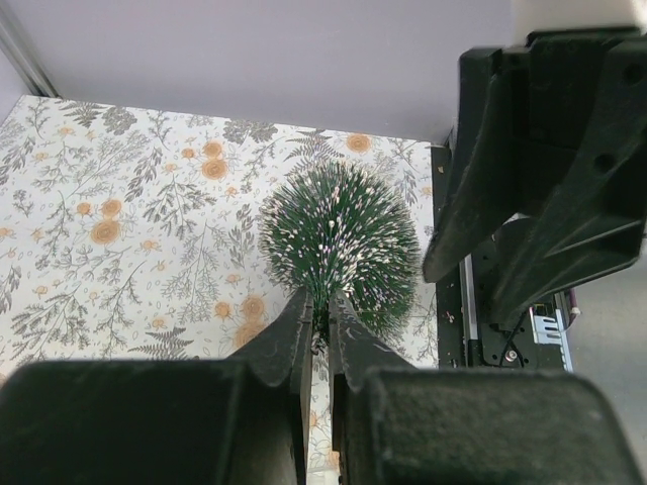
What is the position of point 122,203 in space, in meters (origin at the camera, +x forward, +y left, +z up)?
(0.578, 0.298, 0.063)

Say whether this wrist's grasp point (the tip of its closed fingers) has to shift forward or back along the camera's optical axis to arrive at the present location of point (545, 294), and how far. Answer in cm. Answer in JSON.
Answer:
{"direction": "forward", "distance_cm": 3.7}

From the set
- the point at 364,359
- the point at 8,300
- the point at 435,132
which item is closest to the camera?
the point at 364,359

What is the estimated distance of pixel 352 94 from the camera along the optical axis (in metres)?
0.654

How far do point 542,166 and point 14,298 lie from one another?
0.601 metres

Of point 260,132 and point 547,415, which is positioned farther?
point 260,132

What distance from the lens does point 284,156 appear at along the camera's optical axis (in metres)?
0.638

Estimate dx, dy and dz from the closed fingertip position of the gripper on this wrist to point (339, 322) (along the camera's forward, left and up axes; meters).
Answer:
(-0.045, -0.006, -0.001)

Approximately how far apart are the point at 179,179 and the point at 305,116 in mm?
248

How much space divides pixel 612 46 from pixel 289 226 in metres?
0.150

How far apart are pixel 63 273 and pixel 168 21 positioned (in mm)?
388

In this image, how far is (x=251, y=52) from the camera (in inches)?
23.75

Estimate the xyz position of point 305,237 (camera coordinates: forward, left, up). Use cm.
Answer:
(17.0, 0.8, 0.4)

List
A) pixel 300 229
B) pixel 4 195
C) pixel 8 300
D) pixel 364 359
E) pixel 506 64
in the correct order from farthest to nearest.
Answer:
pixel 4 195, pixel 8 300, pixel 506 64, pixel 300 229, pixel 364 359

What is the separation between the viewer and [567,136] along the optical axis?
0.609ft

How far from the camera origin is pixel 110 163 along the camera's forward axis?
0.612 meters

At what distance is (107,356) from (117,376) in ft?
1.701

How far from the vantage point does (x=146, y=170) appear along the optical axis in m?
0.609

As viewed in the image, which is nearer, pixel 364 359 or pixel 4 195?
pixel 364 359

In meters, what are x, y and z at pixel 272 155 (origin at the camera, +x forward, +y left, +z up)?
(0.638, 0.085, 0.148)

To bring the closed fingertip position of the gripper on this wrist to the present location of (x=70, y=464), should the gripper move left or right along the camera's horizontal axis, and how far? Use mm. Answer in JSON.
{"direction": "left", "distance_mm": 17}

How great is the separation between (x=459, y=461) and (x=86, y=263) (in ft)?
1.966

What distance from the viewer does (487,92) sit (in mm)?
195

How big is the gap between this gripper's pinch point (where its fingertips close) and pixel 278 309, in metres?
0.035

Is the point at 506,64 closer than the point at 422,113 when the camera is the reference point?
Yes

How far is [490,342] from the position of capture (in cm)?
50.2

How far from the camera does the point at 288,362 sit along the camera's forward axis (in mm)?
79
